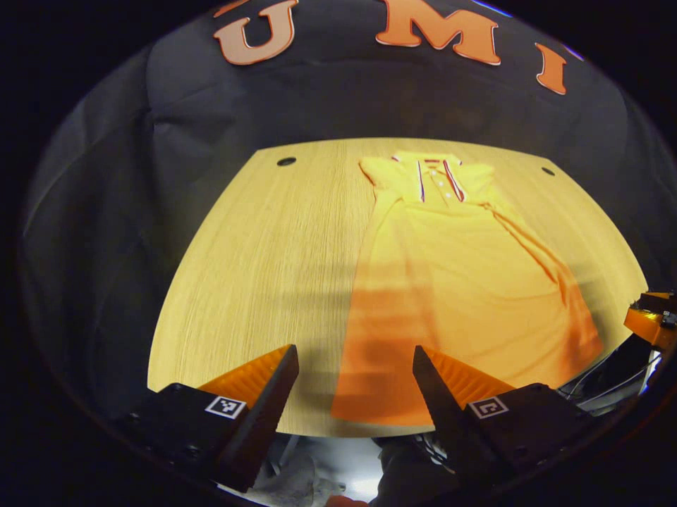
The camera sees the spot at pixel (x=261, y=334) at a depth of 20.3 centimetres.
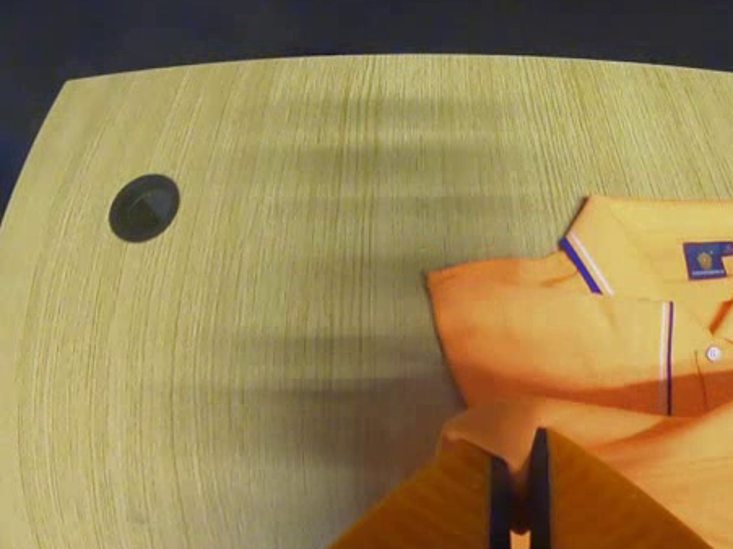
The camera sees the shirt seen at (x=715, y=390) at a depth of 25.5 centimetres.
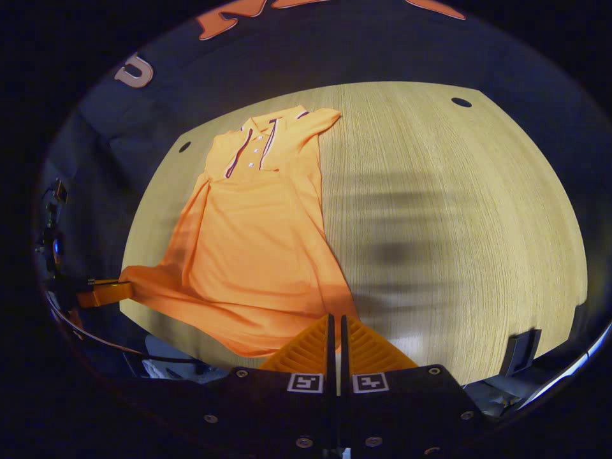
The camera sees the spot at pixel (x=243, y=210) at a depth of 30.8 centimetres.
